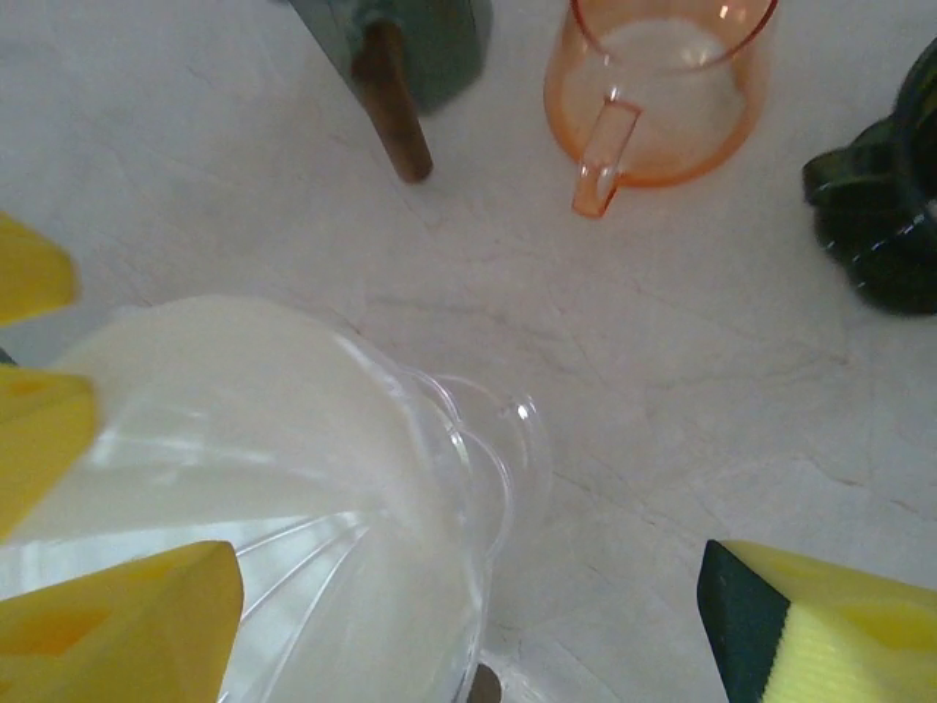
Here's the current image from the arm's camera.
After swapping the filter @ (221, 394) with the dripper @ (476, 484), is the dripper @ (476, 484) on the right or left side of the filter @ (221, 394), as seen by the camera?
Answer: left
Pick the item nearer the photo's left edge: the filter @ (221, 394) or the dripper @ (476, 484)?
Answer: the filter
